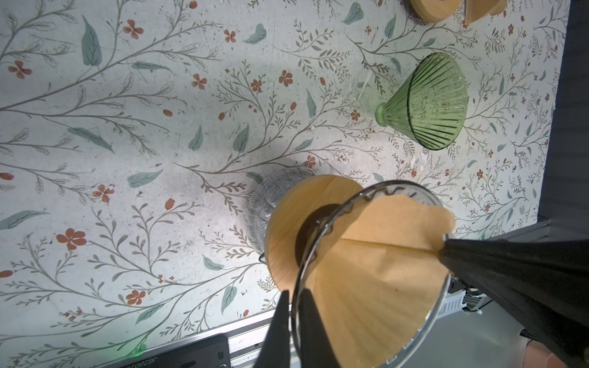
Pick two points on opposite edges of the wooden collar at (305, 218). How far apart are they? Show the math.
Physical span ≈ 8.3 cm
Edge pixels: (270, 273), (333, 175)
Span in pixels = √((333 - 270)² + (273 - 175)²) = 117 px
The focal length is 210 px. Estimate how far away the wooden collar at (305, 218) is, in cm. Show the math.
Distance = focal length × physical span / span in pixels = 210 × 8.3 / 117 = 14.9 cm
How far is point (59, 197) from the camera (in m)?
0.18
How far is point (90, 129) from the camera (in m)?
0.18
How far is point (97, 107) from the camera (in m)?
0.18
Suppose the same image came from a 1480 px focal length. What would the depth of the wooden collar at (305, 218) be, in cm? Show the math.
Distance = focal length × physical span / span in pixels = 1480 × 8.3 / 117 = 105.0 cm
